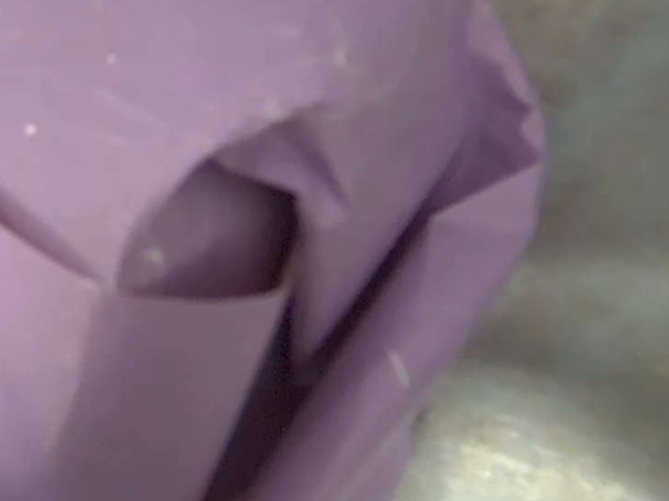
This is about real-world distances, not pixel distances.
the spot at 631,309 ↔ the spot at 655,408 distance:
1.3 centimetres
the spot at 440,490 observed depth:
13.0 centimetres
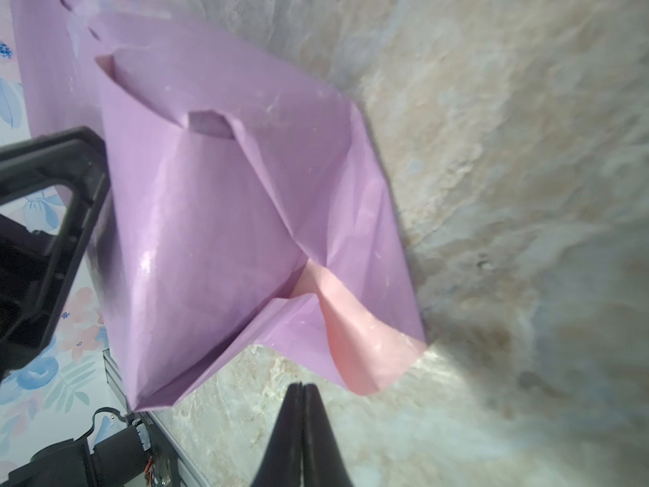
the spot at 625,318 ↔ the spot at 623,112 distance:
4.9 centimetres
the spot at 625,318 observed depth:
7.8 centimetres
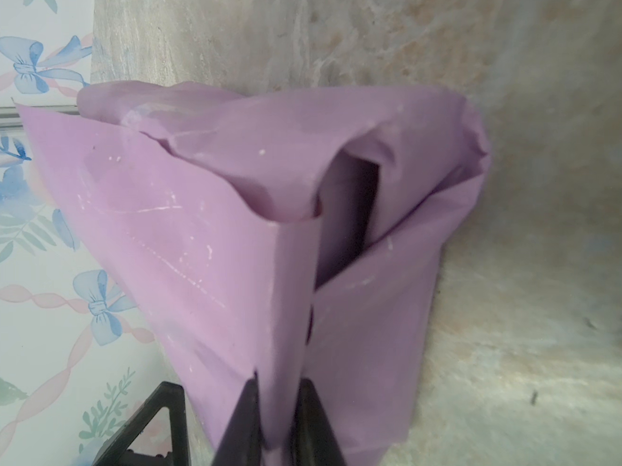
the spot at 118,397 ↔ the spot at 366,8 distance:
71.3 centimetres
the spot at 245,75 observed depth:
19.0 centimetres
